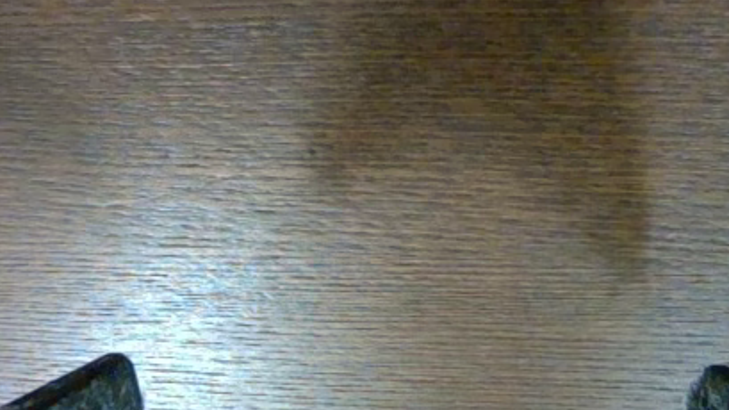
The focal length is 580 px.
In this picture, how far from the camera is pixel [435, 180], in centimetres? 10.9 centimetres
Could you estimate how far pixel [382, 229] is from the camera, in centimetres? 11.6 centimetres
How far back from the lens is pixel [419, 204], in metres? 0.111 metres
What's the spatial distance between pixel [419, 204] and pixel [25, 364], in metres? 0.116 metres
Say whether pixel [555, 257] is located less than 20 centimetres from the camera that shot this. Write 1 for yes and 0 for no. 1
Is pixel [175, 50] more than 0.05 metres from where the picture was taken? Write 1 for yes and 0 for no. 1
